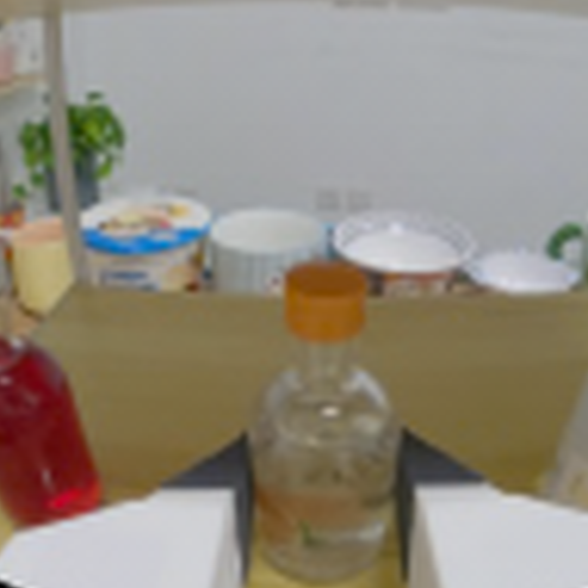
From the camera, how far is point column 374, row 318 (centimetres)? Roughly 28.7 centimetres.
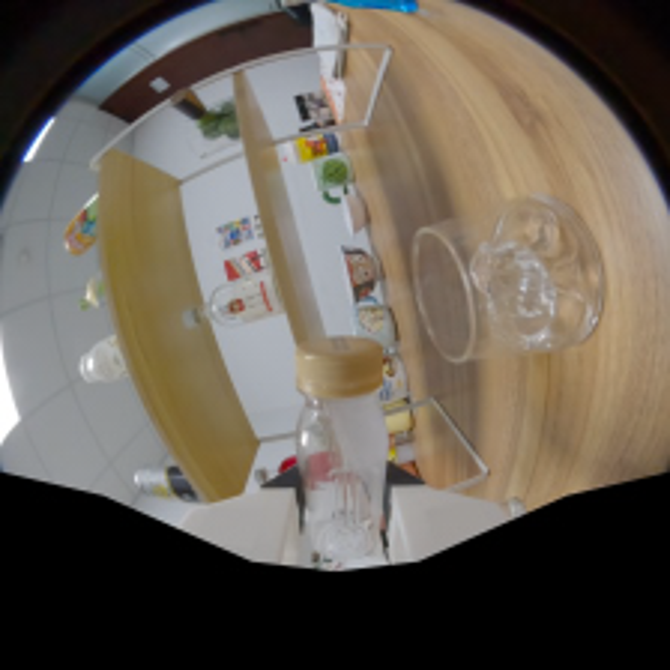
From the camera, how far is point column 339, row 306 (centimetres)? Roughly 203.6 centimetres.
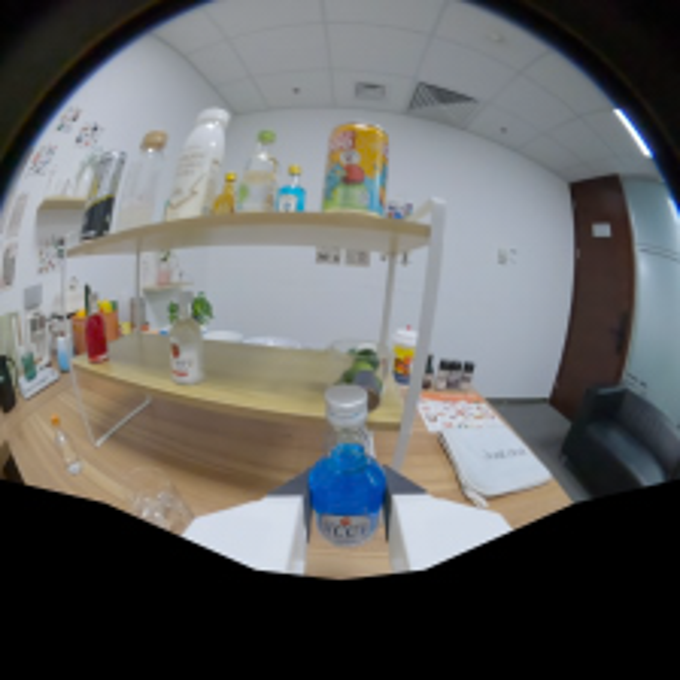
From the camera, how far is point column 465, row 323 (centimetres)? Roughly 205.0 centimetres.
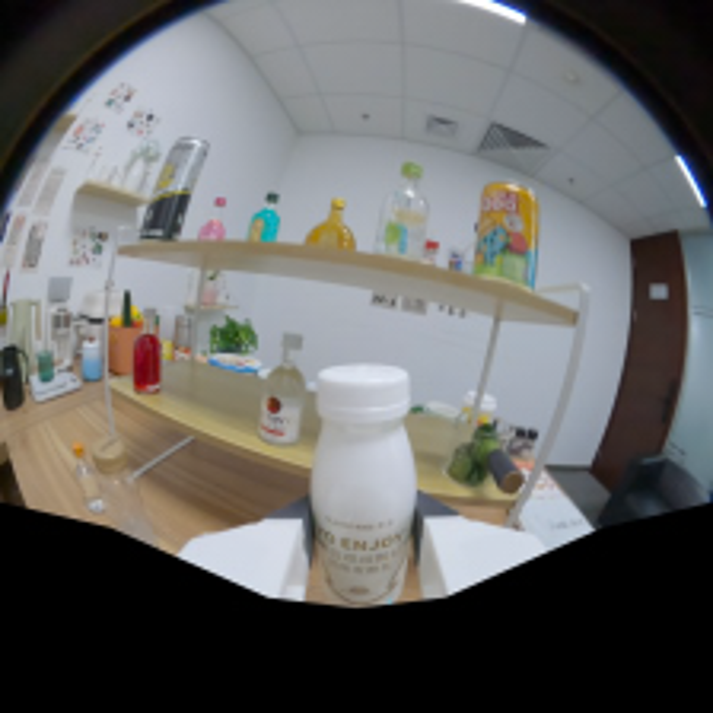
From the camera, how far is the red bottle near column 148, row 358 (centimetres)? Roughly 24.6 centimetres.
